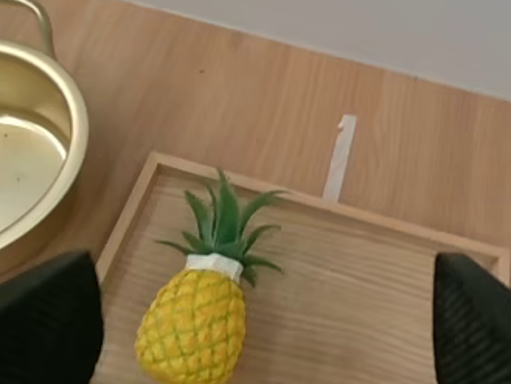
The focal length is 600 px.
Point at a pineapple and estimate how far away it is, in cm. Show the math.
Location: (191, 333)
Endpoints: (162, 382), (242, 207)
Size in pixels = sqrt((242 - 162)^2 + (382 - 207)^2) = 192 px
True size: about 10.5 cm
Depth = focal length * true size / size in pixels = 600 * 10.5 / 192 = 32.8 cm
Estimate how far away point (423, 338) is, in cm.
38.9
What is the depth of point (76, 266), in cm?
10.5
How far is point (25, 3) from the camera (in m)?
0.397
